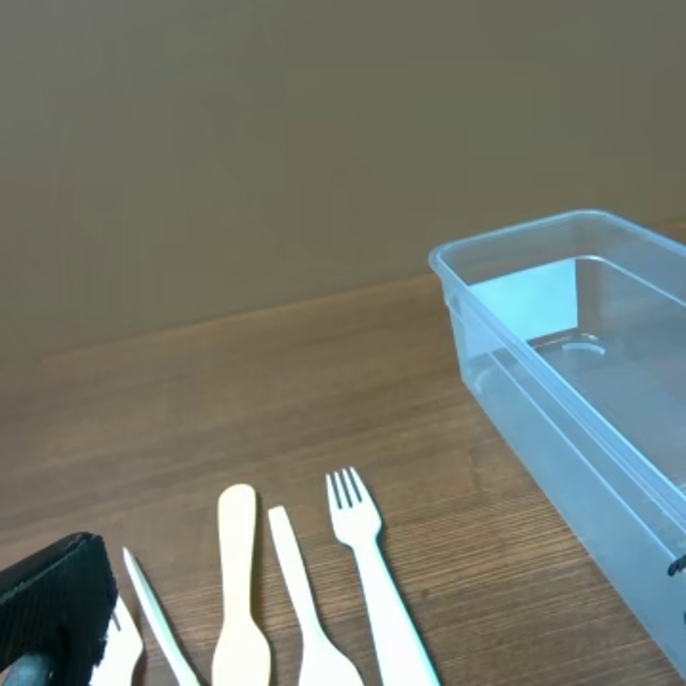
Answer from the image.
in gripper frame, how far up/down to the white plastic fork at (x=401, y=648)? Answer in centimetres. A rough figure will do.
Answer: Down by 17cm
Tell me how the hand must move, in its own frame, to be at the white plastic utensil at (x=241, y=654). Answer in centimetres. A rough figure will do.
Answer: Left by 8cm; down by 18cm; forward by 12cm
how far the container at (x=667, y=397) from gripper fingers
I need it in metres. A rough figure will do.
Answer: 0.35m
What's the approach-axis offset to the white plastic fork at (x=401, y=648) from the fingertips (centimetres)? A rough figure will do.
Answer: 12cm
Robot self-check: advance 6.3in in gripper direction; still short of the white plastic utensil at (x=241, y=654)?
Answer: No
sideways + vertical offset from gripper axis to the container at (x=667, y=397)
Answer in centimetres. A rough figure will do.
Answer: Right by 17cm; down by 14cm
